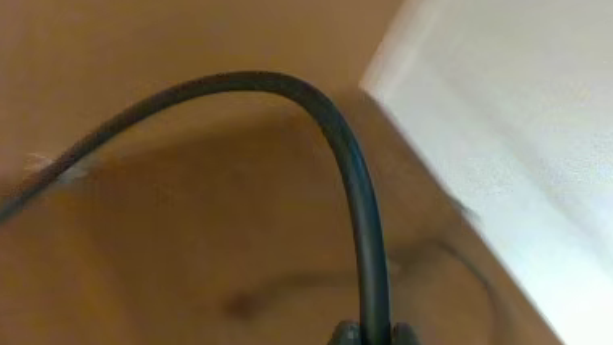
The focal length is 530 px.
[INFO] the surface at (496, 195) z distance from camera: 64.4 cm
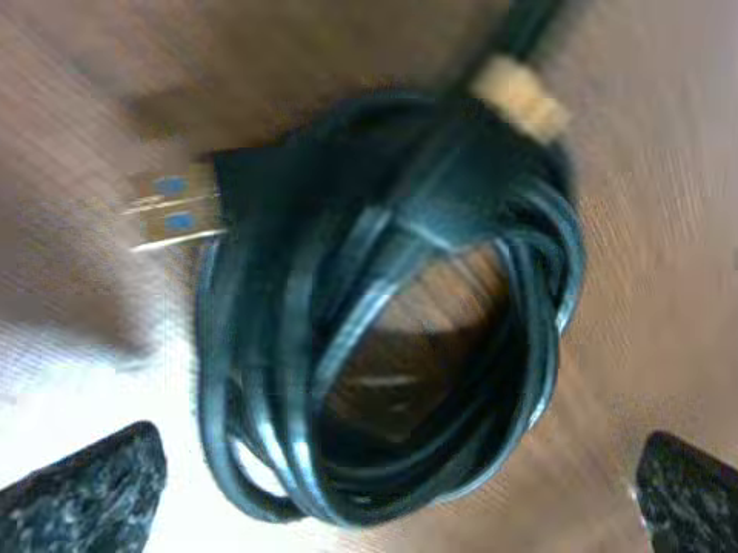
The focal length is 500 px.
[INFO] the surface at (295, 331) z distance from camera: 9.1 cm
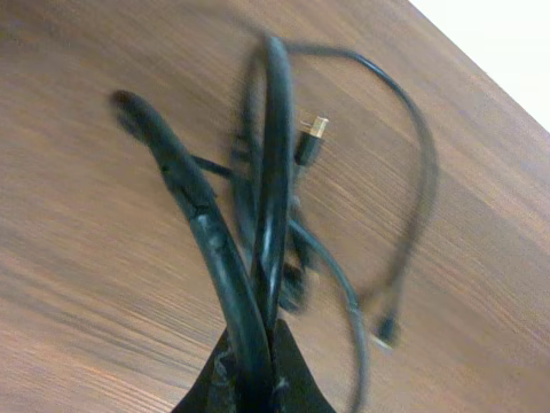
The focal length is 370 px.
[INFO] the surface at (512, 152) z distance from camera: 43.0 cm
